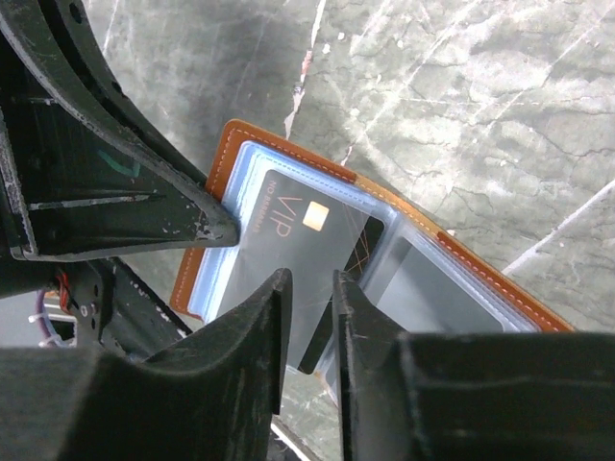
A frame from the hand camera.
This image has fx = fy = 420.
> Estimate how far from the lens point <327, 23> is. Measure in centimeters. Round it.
18cm.
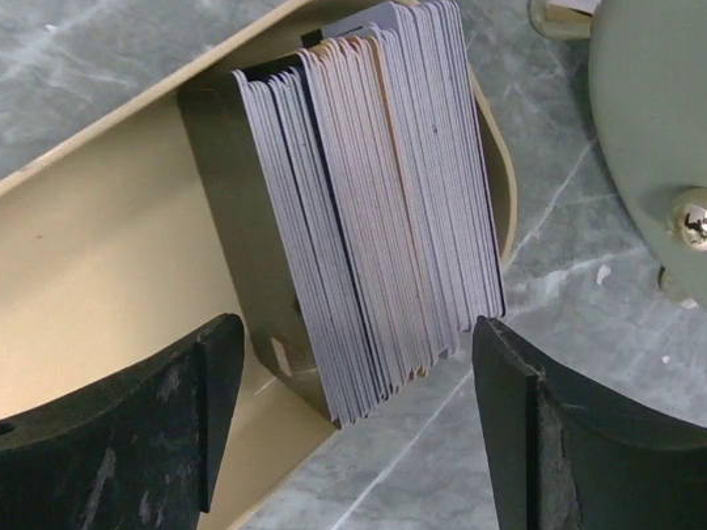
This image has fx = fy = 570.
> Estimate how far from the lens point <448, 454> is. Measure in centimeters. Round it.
24cm.
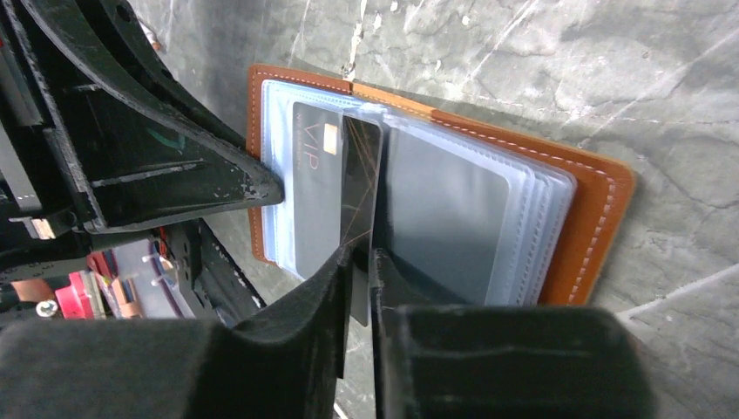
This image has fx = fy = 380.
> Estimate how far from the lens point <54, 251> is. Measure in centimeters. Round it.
30cm.
